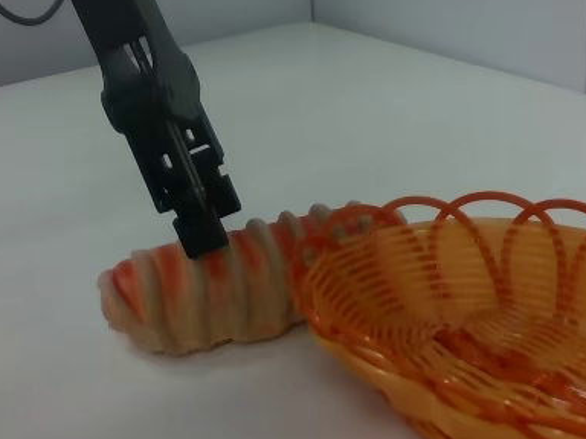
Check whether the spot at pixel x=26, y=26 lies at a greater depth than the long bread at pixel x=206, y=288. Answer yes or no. yes
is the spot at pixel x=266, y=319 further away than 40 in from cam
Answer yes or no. no
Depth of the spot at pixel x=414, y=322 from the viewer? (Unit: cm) Somewhere near 39.3 cm.
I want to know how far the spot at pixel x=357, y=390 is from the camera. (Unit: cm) Depth: 37.4 cm.
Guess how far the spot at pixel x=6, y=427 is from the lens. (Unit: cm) It's roughly 37.4 cm from the lens.
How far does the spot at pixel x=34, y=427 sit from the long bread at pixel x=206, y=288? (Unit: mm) Best guess: 88 mm.
